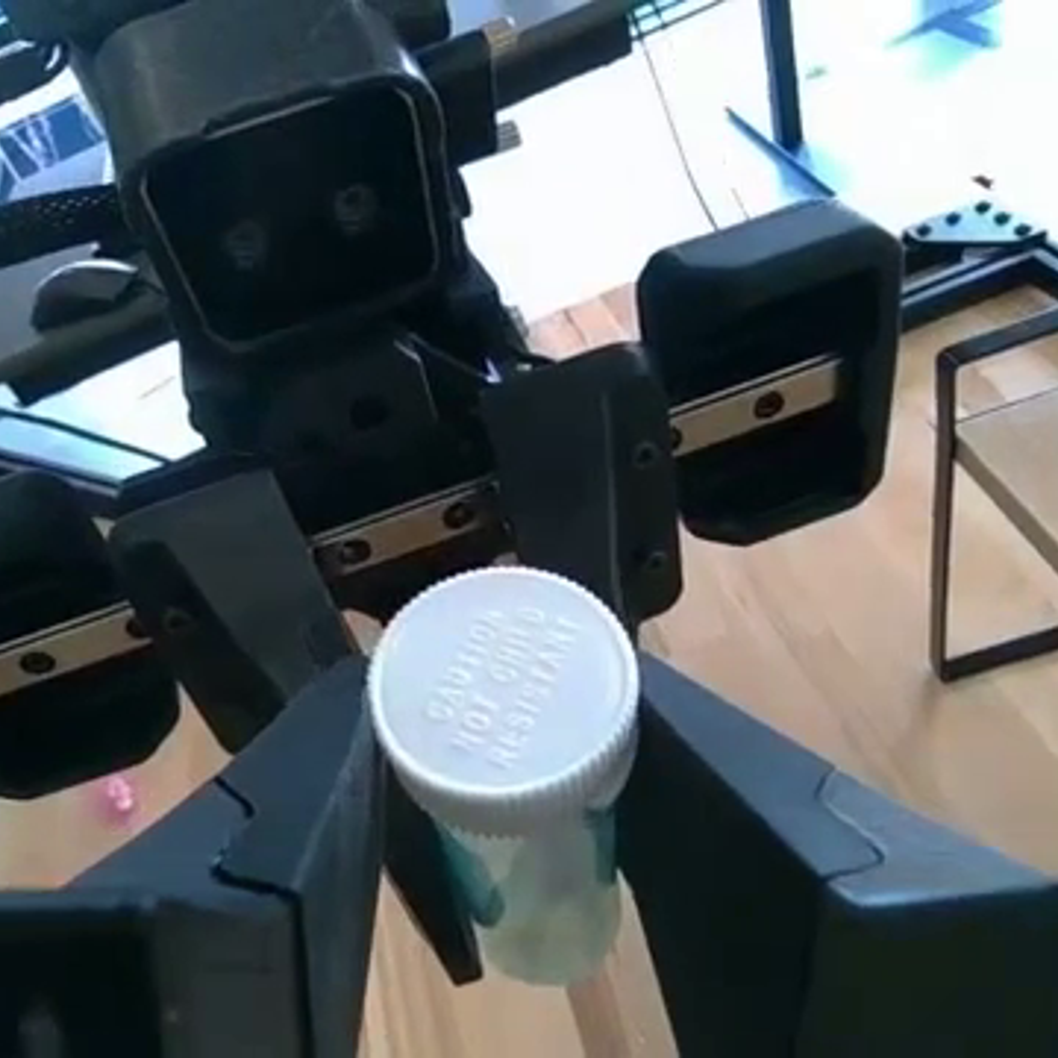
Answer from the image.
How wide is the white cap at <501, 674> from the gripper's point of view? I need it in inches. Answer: 1.0 inches
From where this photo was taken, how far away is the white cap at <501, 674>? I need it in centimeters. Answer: 9.1 centimeters
